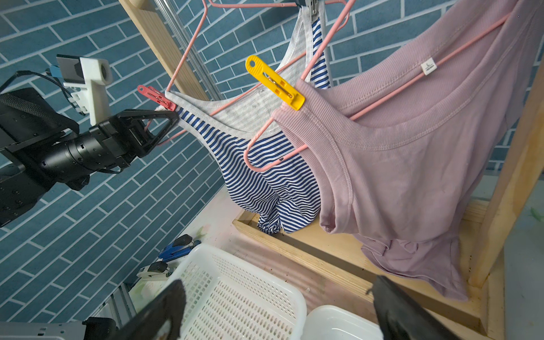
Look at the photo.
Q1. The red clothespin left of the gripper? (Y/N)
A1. Y.

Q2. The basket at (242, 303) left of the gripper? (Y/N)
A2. Y.

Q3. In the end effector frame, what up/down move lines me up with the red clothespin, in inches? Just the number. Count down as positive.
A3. -2.4

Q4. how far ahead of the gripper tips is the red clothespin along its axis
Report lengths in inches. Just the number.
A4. 10.1

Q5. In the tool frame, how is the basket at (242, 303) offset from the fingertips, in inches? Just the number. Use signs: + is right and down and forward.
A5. -3.1, 14.7, 8.7

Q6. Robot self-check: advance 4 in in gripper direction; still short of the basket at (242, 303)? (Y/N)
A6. Y.

